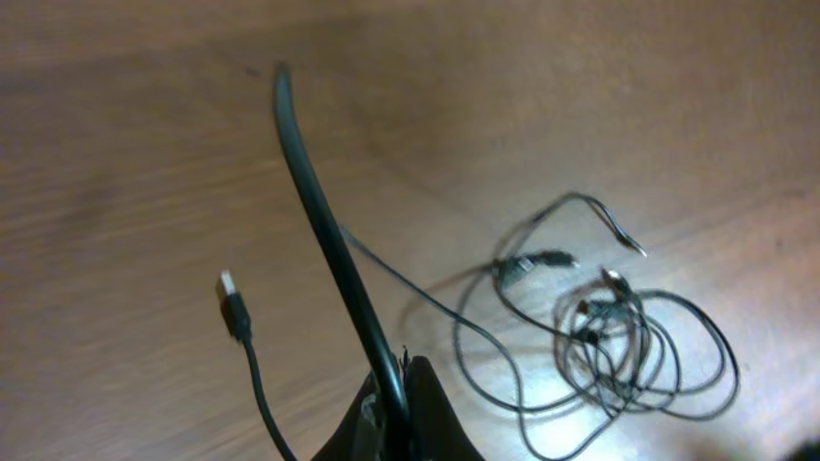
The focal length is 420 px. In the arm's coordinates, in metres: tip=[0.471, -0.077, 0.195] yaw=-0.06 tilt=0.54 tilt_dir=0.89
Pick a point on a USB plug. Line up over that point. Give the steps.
USB plug: pixel (231, 297)
Where the gripper would land: (311, 271)
Error right in the image ≈ -0.052 m
Error up in the image ≈ -0.015 m
Image right, in the arm's axes = (cos(yaw), sin(yaw)) = (cos(-0.06), sin(-0.06)) = (0.998, -0.060)
Image up, in the arm's axes = (-sin(yaw), cos(yaw)) = (0.060, 0.998)
Move = error right × image right + error up × image up = -0.052 × (0.998, -0.060) + (-0.015) × (0.060, 0.998) = (-0.053, -0.012) m
Target = tip + move = (0.471, -0.077) + (-0.053, -0.012) = (0.418, -0.089) m
Distance to move = √((-0.053)² + (-0.012)²) = 0.054 m
Lined up already (within 0.02 m)? 0.054 ≥ 0.02, so no
